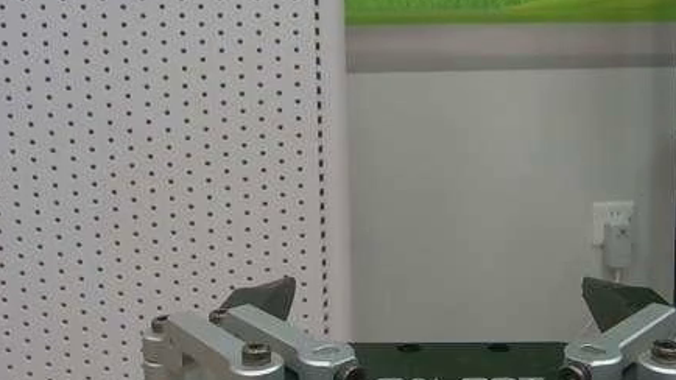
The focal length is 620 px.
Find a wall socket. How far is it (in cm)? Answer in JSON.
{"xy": [619, 214], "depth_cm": 118.4}
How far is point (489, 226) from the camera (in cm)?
116.8
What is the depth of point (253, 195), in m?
0.585
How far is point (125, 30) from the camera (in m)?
0.557
